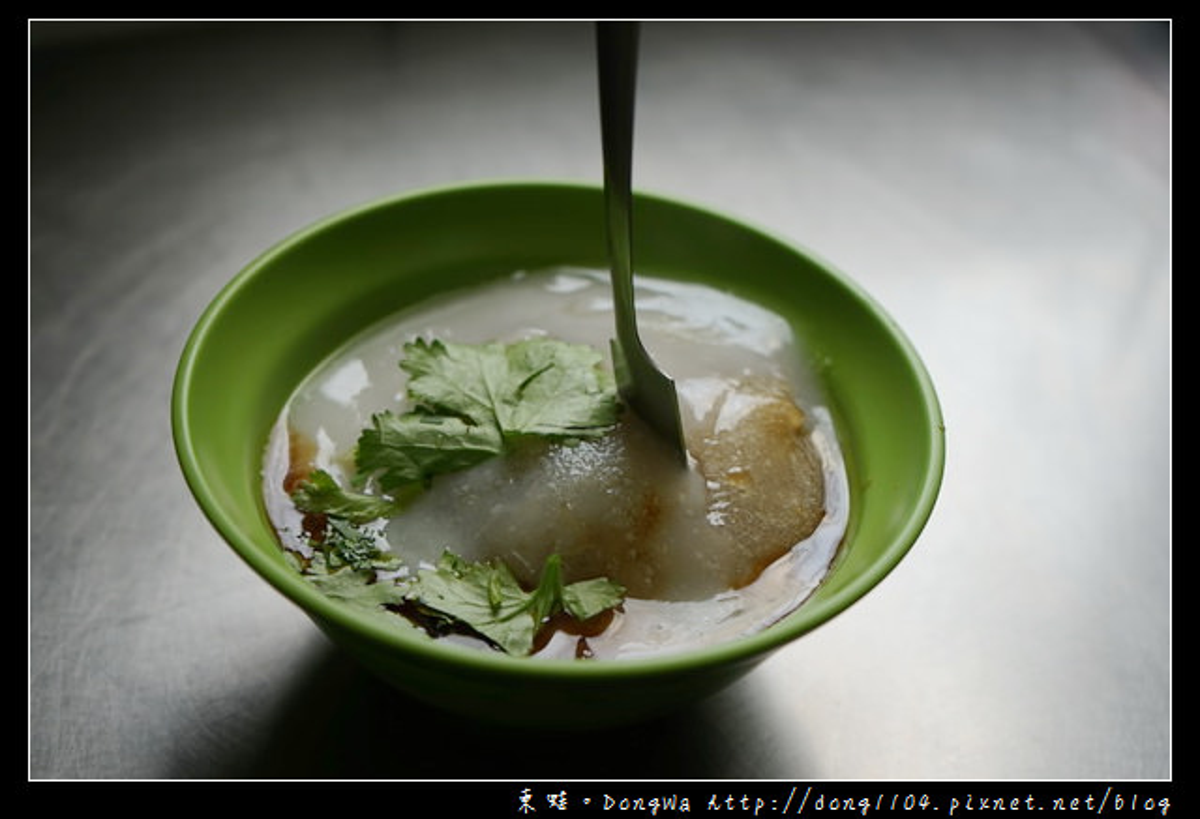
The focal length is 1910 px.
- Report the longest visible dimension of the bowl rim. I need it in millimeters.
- That's around 116 millimeters.
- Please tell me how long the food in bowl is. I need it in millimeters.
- Around 98 millimeters, longest side.
